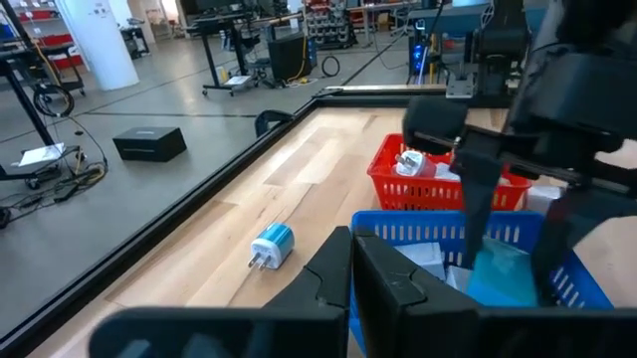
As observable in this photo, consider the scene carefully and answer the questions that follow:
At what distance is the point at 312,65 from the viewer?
14.644ft

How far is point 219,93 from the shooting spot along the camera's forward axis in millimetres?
4235

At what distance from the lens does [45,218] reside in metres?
2.175

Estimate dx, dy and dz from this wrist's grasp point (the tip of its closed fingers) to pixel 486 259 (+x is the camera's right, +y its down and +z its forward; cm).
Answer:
(10.4, 3.4, 11.2)

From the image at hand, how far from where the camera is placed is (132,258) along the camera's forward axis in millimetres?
345

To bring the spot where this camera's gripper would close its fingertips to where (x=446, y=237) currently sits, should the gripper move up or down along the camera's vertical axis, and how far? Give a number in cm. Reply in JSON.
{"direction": "down", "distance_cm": 2.7}

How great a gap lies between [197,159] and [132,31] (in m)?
3.961

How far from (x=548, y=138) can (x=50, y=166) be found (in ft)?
12.157

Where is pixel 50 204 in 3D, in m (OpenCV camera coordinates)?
(-1.990, 0.164, 2.341)

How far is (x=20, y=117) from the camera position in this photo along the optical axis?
4.049 metres

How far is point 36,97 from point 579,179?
12.726 feet

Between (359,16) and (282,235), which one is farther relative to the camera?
(359,16)

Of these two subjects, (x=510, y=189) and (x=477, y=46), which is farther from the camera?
(x=477, y=46)

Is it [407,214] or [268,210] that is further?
[268,210]

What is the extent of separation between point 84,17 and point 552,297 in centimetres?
583.5

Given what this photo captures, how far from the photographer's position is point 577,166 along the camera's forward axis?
20.1cm

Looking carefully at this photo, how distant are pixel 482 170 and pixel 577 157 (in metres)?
0.056

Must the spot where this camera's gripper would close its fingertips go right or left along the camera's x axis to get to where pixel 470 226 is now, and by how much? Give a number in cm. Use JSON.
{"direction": "right", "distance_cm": 9.1}

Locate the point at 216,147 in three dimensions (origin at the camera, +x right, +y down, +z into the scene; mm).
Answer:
(-911, -299, 2798)

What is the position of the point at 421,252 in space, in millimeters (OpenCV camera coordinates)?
(81, 57, 261)

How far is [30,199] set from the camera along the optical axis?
2446mm

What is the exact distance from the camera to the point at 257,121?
2.127 feet

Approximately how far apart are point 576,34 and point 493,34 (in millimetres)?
403

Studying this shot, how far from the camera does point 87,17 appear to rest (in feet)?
14.327

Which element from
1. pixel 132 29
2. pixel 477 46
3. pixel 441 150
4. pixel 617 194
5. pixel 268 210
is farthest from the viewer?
pixel 132 29

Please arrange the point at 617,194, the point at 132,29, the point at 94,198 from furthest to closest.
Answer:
the point at 132,29, the point at 94,198, the point at 617,194

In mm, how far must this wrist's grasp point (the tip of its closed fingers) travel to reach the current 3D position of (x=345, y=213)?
271
